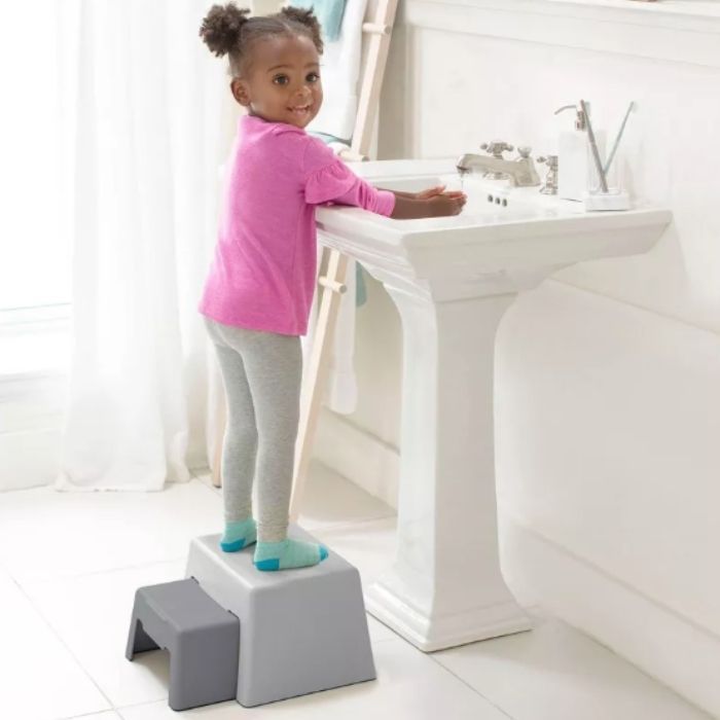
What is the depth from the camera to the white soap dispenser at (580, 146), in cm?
457.4
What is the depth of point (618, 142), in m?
4.49
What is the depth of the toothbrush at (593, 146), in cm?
445.4
